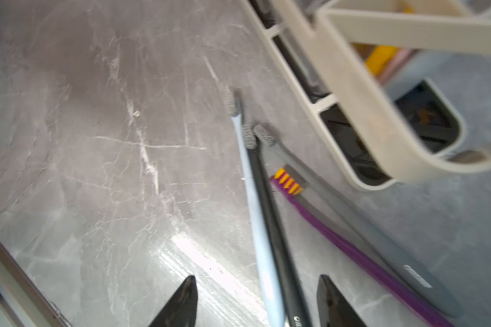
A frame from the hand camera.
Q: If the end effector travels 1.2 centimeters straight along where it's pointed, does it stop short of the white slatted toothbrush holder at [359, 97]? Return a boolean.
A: true
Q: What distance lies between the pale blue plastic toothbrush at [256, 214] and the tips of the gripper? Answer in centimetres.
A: 9.4 centimeters
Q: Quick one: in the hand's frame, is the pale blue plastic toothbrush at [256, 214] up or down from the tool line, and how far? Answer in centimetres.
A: down: 3.4 centimeters
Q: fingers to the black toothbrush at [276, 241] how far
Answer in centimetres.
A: 8.7 centimeters
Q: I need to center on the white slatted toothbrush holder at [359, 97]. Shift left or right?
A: right
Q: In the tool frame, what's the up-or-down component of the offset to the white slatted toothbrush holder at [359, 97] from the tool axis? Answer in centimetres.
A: up: 7.0 centimeters
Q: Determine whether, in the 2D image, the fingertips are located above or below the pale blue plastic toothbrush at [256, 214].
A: below
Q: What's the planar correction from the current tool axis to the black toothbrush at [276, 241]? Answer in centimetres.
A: right: 1.5 centimeters, then down: 4.7 centimeters
